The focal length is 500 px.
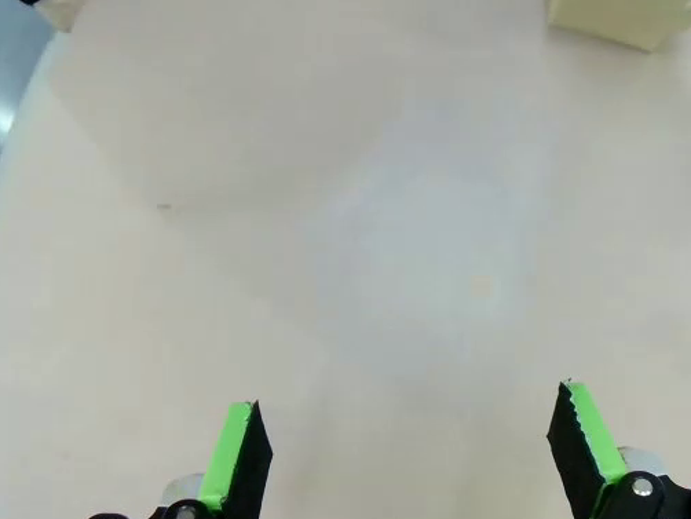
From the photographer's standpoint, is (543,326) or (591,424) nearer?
(591,424)

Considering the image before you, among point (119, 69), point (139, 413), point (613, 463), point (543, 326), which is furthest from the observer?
point (119, 69)

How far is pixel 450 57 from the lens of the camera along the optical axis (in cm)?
31.6

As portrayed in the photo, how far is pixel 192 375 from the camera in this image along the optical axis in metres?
0.308

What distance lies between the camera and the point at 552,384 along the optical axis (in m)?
0.275

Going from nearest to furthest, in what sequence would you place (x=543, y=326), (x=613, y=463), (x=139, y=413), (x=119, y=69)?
(x=613, y=463) < (x=543, y=326) < (x=139, y=413) < (x=119, y=69)

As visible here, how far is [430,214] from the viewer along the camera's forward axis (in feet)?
0.990

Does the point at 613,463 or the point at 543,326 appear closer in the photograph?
the point at 613,463

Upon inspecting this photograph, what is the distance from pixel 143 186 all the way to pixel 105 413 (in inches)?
6.39

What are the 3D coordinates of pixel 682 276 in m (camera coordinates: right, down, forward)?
(0.217, 0.009, 0.272)

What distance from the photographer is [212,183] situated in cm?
32.6

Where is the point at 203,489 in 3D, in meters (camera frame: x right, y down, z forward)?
(-0.035, 0.054, 0.107)

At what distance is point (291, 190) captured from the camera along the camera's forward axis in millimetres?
317

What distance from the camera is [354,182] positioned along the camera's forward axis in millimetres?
312

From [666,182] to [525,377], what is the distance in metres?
0.163

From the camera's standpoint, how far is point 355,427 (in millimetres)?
288

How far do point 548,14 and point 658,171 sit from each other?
0.451ft

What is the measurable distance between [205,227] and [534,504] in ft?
0.901

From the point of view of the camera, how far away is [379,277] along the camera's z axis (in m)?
0.300

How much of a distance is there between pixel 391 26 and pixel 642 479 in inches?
12.69

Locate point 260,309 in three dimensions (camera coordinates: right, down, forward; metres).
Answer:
(-0.053, 0.031, 0.308)

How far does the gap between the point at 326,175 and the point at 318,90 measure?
0.062m
